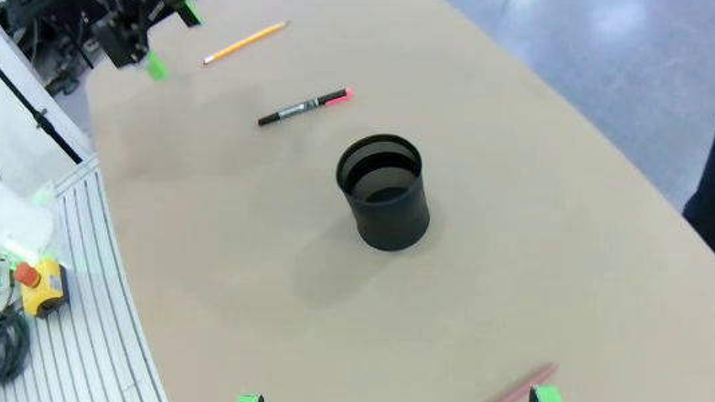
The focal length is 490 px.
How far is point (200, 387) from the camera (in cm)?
49.1
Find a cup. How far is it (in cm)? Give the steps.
Location: (379, 172)
Edge pixels: (374, 135), (390, 249)
Apparent span = √((390 − 374)² + (249 − 135)²) = 115 px
Physical span ≈ 12.0 cm
Depth = focal length × physical span ÷ apparent span = 490 × 12.0 ÷ 115 = 51.1 cm
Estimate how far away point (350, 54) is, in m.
0.67
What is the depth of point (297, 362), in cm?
48.8
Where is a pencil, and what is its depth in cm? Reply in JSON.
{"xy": [545, 373], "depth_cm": 44.5}
